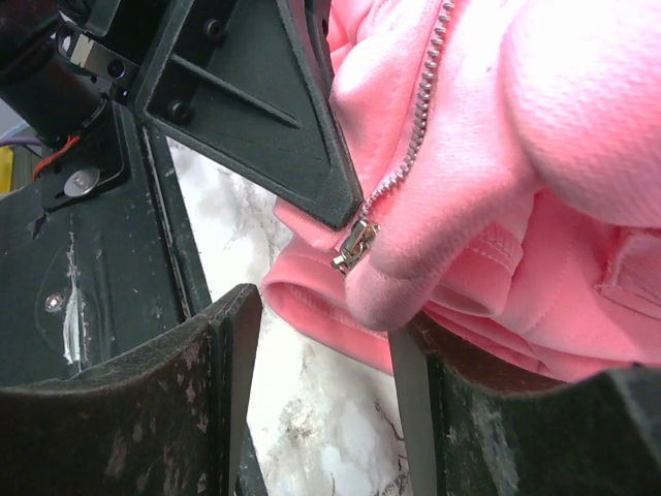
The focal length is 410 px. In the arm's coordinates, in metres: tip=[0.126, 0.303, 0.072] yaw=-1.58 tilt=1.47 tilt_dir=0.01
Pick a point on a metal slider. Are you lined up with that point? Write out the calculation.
Metal slider: pixel (353, 246)
Where the gripper would land if lowered vertically: (347, 356)
Offset right in the picture ≈ 0.018 m
Offset up in the picture ≈ 0.005 m
Picture right, in the arm's axes = (cos(yaw), sin(yaw)) = (cos(-1.58), sin(-1.58)) = (-0.009, -1.000)
Picture up, in the arm's axes = (-sin(yaw), cos(yaw)) = (1.000, -0.009)
Move = offset right × picture right + offset up × picture up = 0.018 × (-0.009, -1.000) + 0.005 × (1.000, -0.009) = (0.005, -0.018) m
Target = tip + move = (0.126, 0.303) + (0.005, -0.018) = (0.131, 0.285) m
Distance to move = √(0.005² + (-0.018)²) = 0.019 m
Lined up (within 0.02 m)? 0.019 < 0.02, so yes
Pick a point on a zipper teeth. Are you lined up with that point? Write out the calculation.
Zipper teeth: pixel (418, 114)
Where the gripper would land if lowered vertically: (347, 356)
Offset right in the picture ≈ 0.042 m
Offset up in the picture ≈ 0.022 m
Picture right, in the arm's axes = (cos(yaw), sin(yaw)) = (cos(-1.58), sin(-1.58)) = (-0.009, -1.000)
Picture up, in the arm's axes = (-sin(yaw), cos(yaw)) = (1.000, -0.009)
Move = offset right × picture right + offset up × picture up = 0.042 × (-0.009, -1.000) + 0.022 × (1.000, -0.009) = (0.022, -0.042) m
Target = tip + move = (0.126, 0.303) + (0.022, -0.042) = (0.148, 0.261) m
Distance to move = √(0.022² + (-0.042)²) = 0.047 m
Lined up (within 0.02 m)? 0.047 ≥ 0.02, so no
